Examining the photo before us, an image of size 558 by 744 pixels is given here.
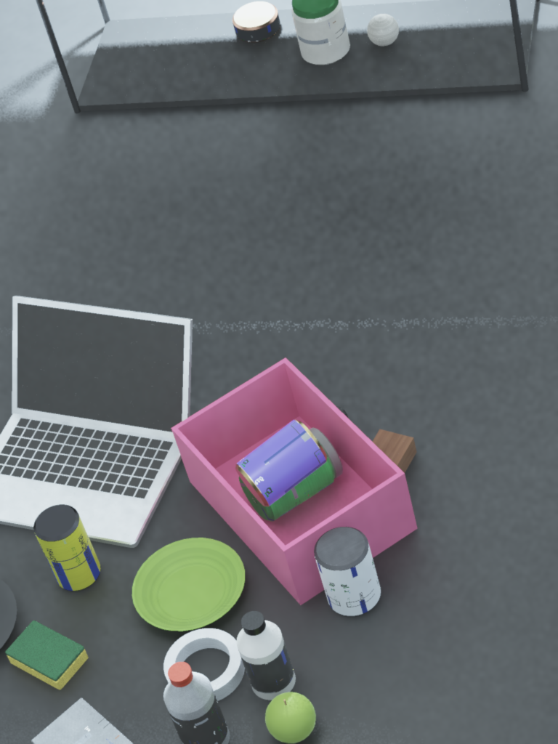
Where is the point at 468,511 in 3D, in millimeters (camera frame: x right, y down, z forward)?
(267, 195, 2747)

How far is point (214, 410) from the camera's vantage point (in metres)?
2.82

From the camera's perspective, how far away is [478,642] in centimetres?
259.1

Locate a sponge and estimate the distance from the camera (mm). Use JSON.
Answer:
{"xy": [46, 654], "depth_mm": 2684}

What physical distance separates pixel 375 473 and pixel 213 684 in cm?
38.2

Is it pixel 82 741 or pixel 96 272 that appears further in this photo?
pixel 96 272

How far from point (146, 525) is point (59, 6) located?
137.2cm

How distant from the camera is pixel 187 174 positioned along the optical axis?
338.2 cm

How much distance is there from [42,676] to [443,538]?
0.58 metres

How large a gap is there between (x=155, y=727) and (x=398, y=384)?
0.66 metres

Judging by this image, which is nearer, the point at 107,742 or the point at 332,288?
the point at 107,742

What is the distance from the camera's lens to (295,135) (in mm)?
3397

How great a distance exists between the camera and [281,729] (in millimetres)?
2502

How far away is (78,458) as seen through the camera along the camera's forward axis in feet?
9.67

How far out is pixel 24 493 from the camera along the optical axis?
2922mm

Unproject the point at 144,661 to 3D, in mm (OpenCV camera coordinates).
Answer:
(-184, 396, 2678)

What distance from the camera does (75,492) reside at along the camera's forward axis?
2902mm

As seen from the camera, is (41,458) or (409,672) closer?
(409,672)
